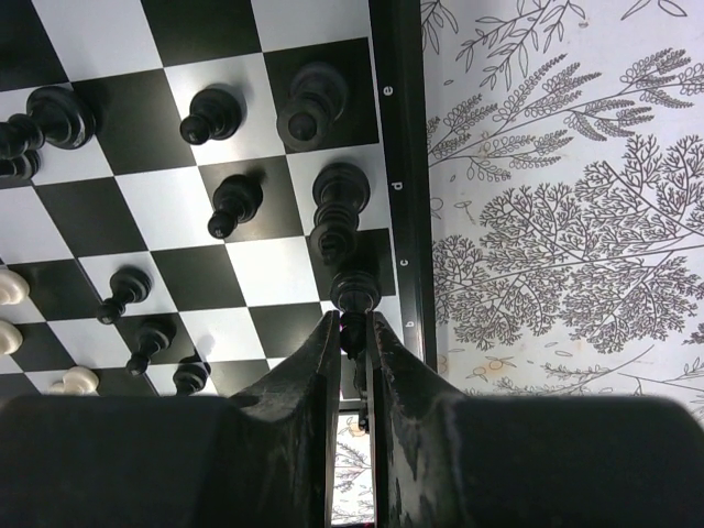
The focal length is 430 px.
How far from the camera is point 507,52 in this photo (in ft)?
0.46

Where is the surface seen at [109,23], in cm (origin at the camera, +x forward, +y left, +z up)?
(12.5, 7.3, 7.2)

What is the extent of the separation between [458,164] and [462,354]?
0.10 metres

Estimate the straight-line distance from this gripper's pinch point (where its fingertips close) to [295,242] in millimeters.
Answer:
39

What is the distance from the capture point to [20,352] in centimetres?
20.8

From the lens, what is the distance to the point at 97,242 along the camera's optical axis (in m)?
0.17

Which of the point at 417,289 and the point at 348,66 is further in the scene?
the point at 417,289

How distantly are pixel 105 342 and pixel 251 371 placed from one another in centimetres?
7.0

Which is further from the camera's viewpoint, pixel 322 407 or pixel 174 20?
pixel 174 20

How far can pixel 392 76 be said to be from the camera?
0.424 feet

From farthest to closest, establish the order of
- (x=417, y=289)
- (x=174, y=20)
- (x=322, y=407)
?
(x=417, y=289)
(x=174, y=20)
(x=322, y=407)

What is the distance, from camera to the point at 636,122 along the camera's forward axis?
15.0 cm

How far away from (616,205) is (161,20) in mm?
171

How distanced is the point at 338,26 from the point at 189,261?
0.10 m

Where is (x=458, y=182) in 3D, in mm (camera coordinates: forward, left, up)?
(165, -39, 33)

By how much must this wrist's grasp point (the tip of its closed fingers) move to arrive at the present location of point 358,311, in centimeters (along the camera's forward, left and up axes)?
(0.8, -0.2, 0.4)

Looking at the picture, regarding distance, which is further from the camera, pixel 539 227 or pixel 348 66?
pixel 539 227

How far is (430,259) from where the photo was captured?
167 millimetres

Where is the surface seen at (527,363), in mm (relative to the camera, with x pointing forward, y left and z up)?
(218, -87, -48)

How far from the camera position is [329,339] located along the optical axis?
117 mm

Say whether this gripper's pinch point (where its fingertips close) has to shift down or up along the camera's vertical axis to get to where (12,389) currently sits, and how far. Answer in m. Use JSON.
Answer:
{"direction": "down", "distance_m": 0.045}

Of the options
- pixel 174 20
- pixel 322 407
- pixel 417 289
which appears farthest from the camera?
pixel 417 289

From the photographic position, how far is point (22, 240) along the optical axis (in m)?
0.17

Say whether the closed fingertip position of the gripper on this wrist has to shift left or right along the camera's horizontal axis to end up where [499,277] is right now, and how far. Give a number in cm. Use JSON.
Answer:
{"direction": "right", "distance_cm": 6.5}

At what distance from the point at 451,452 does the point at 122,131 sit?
0.494 feet

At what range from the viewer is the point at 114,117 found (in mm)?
140

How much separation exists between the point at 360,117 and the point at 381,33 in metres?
0.02
